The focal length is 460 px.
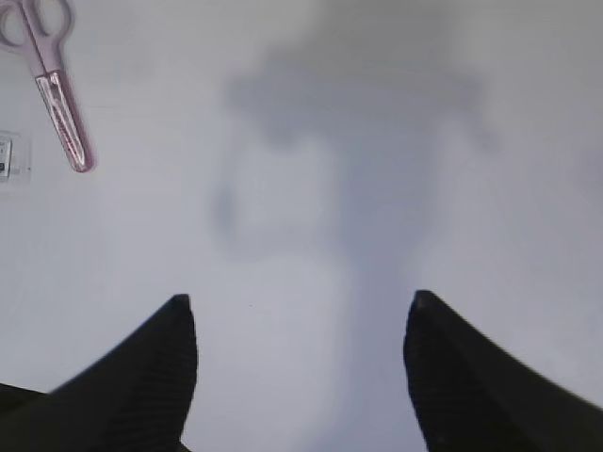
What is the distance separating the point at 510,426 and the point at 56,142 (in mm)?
333

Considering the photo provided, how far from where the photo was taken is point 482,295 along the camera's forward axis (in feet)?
1.073

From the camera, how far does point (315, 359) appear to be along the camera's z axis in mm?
333

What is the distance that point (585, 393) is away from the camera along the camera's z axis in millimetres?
332

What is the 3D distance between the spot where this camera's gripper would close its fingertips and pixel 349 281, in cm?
21.1

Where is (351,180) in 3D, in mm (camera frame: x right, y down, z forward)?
(34, -20, 321)

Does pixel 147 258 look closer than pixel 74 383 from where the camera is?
No

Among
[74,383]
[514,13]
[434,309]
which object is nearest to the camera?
[74,383]

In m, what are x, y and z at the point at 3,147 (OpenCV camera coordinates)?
(-0.206, -0.042, 0.320)

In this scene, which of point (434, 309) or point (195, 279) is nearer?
point (434, 309)

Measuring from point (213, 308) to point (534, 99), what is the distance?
26.5 centimetres

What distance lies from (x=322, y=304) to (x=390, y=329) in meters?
0.051

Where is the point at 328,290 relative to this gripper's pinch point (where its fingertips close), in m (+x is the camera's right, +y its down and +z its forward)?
(0.019, 0.033, 0.207)

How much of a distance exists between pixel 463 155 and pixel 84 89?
0.865 ft

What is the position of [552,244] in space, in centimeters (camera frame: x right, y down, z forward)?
(17.3, 2.5, 32.3)

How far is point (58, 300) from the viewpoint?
331 mm

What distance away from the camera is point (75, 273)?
0.329m

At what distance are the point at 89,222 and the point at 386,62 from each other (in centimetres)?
23.4

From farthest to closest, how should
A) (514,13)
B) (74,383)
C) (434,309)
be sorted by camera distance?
(514,13)
(434,309)
(74,383)

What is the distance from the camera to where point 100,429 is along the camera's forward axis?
2.57 inches

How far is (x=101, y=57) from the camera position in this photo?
1.038ft

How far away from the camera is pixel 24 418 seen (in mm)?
68

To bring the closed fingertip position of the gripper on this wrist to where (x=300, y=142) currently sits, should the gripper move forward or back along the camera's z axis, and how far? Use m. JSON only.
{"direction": "forward", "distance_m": 0.199}

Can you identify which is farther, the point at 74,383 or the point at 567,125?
the point at 567,125

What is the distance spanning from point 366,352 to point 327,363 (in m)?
0.029

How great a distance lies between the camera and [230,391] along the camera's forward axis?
0.335m

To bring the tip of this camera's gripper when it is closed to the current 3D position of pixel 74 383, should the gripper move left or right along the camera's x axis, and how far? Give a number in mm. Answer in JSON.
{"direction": "left", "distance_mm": 37}
